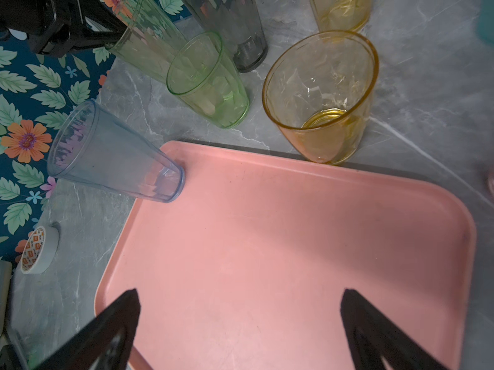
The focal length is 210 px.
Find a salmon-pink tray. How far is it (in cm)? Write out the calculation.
Location: (240, 260)
Edge pixels: (114, 251), (467, 300)
Span in the image = √((467 − 114)² + (300 − 251)²) = 356 px
Real span ≈ 40.0 cm
Distance from the camera = focal length × real span ÷ span in the image = 210 × 40.0 ÷ 356 = 23.6 cm
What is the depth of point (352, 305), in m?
0.085
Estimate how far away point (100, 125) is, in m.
0.197
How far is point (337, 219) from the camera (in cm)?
20.1
